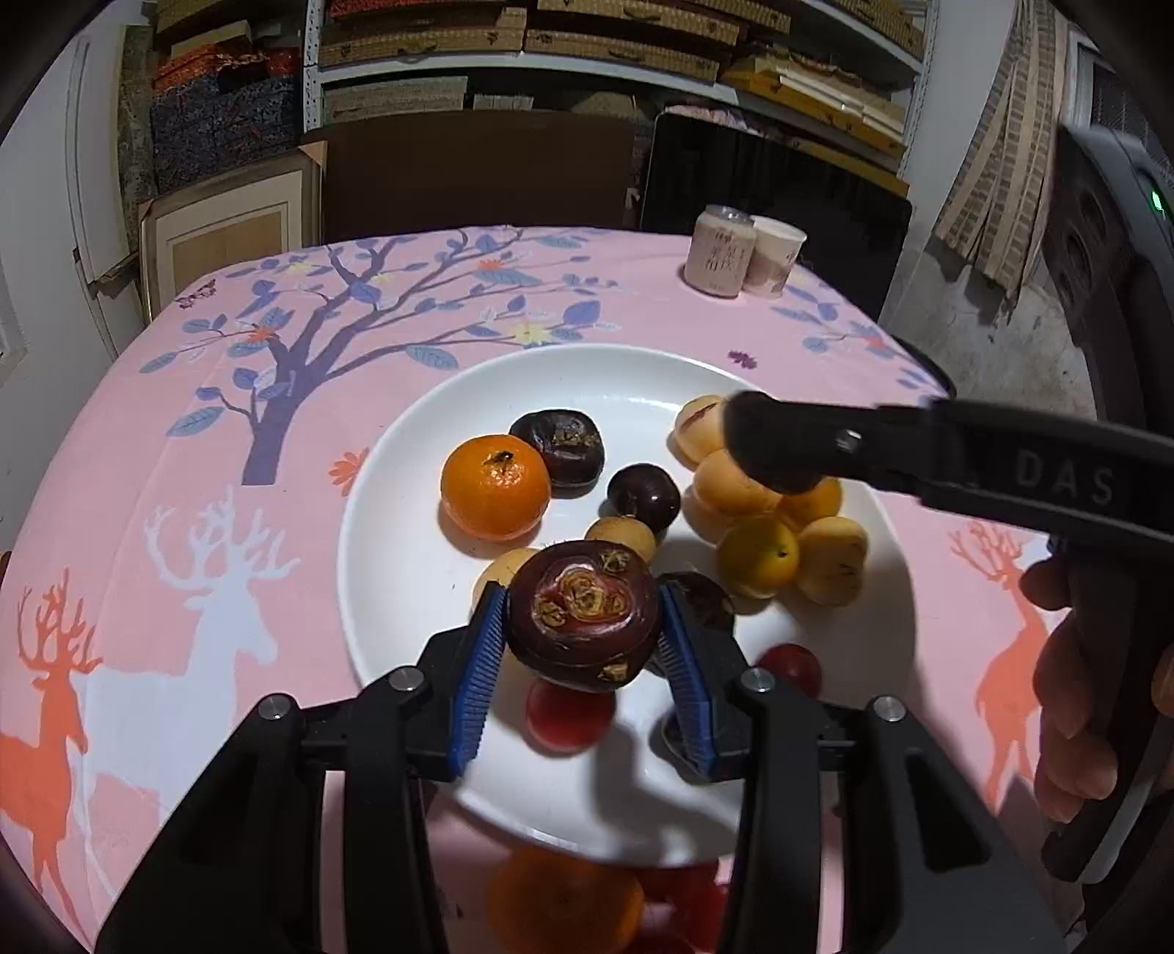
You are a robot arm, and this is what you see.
Operator: Does `assert z(the paper cup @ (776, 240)) >= z(the orange fruit @ (495, 481))` pass, with z the distance along the camera's optical axis?
Robot: yes
Operator: In a 1x2 grid whose cells are indexed by decreasing x, which cell contains the paper cup, column 0 or column 1?
Robot: column 0
Operator: A list sorted from nearest to farthest from the camera puts the orange fruit @ (495, 481) before the paper cup. Is that order correct or wrong?
Robot: correct
Operator: Turning the image 90 degrees counterclockwise, in which half would the paper cup land, bottom or top?
Robot: top
